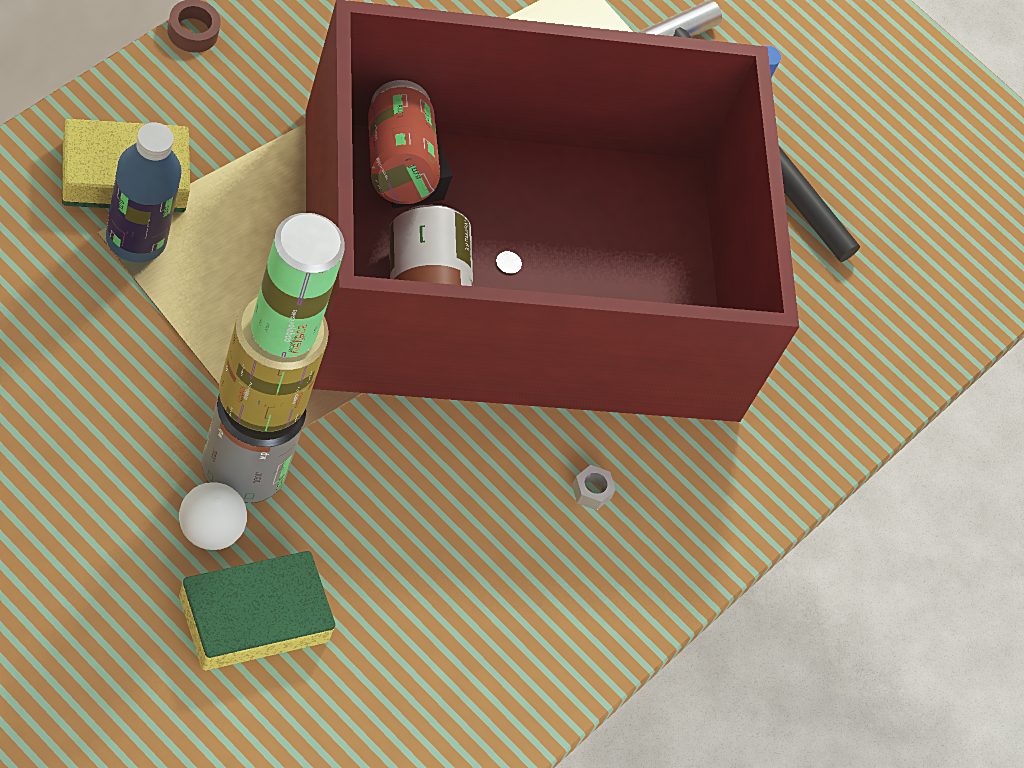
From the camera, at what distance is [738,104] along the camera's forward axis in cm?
241.6

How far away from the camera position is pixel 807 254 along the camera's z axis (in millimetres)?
2493

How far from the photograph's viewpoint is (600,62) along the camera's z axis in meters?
2.373

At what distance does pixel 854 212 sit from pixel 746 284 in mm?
233

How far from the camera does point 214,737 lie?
2111 millimetres

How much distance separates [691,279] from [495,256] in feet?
0.618

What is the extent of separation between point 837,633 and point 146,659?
3.919ft

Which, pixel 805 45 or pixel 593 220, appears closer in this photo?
pixel 593 220

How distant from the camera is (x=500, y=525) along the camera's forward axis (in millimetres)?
2269

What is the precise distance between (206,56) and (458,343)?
0.423 metres

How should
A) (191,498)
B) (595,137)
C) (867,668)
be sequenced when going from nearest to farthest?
1. (191,498)
2. (595,137)
3. (867,668)

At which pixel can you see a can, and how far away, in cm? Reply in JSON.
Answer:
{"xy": [266, 378], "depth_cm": 205.6}

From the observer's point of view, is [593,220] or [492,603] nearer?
[492,603]

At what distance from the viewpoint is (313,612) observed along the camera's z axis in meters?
2.151

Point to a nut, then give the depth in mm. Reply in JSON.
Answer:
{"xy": [598, 479], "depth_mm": 2306}

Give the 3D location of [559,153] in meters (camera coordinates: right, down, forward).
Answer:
(0.045, -0.220, 2.479)

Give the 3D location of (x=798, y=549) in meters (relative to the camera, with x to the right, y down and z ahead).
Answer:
(0.347, 0.200, 3.152)

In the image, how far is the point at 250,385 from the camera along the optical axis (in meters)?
2.074

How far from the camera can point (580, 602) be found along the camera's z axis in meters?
2.250
